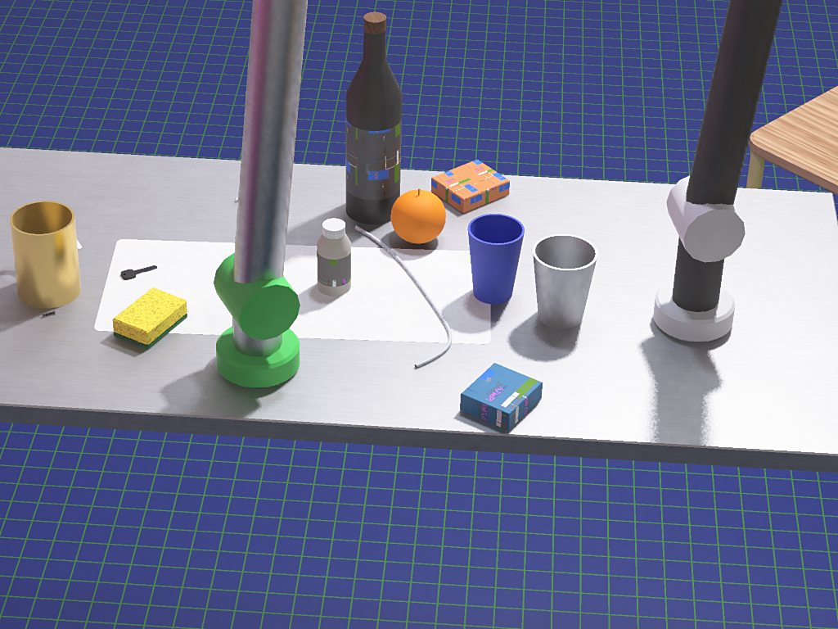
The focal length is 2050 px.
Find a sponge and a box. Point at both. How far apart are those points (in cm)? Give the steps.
Sponge: at (150, 318), depth ≈ 261.1 cm
Box: at (501, 395), depth ≈ 249.9 cm
Offset in the image plane ≈ 45.2 cm
Depth offset = 261.1 − 249.9 = 11.2 cm
Distance = √(offset in the image plane² + depth offset²) = √(45.2² + 11.2²) = 46.6 cm
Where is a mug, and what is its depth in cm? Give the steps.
Position in the image: (45, 254)
Opposite edges: (40, 201), (51, 307)
Apparent size = √((51 − 40)² + (307 − 201)²) = 107 px
Actual size ≈ 14.0 cm
Distance = focal length × actual size ÷ apparent size = 2050 × 14.0 ÷ 107 = 268.2 cm
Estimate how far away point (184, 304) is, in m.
2.644
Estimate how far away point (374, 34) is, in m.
2.708
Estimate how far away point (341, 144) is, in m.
4.664
